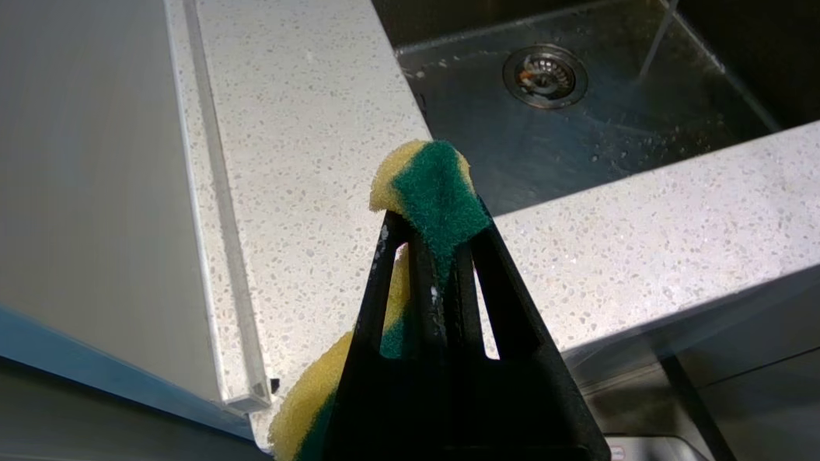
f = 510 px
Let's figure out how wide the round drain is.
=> Looks like 11.4 cm.
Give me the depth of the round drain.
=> I'd estimate 68.8 cm.
